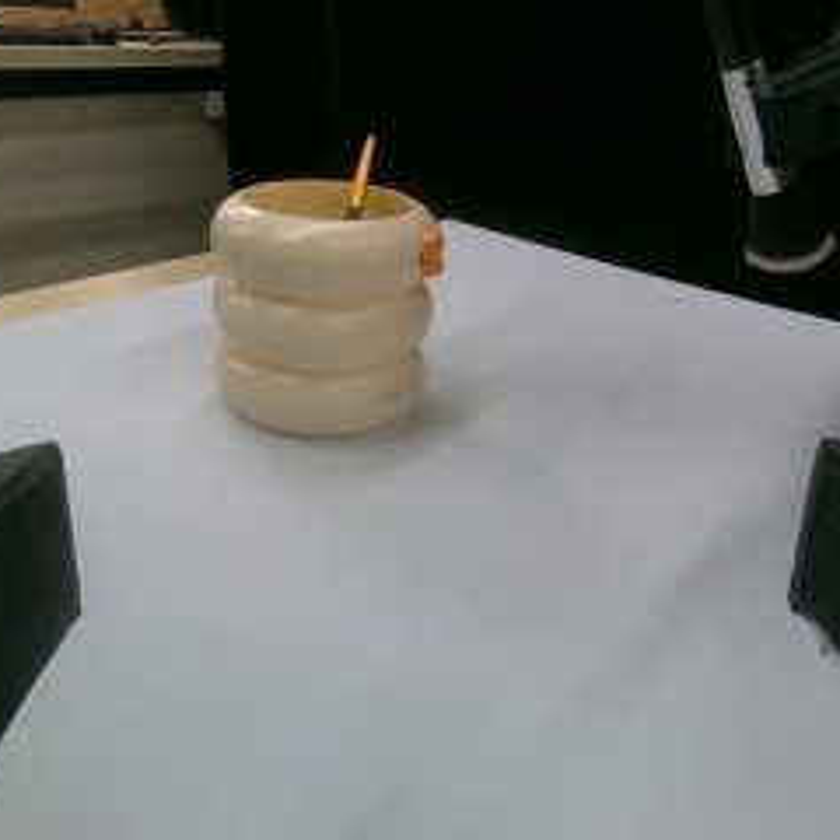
Hey, how wide's the cup?
=> About 4 inches.
Give me the depth of the cup.
=> About 13 inches.
